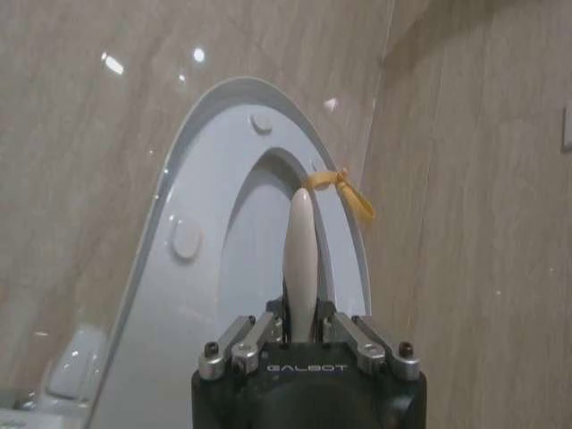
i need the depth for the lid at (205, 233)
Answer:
335 millimeters
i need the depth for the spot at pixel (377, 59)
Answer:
1128 millimeters
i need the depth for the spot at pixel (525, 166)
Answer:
655 millimeters
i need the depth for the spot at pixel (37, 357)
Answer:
484 millimeters
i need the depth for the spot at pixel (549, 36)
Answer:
699 millimeters
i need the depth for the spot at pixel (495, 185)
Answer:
691 millimeters
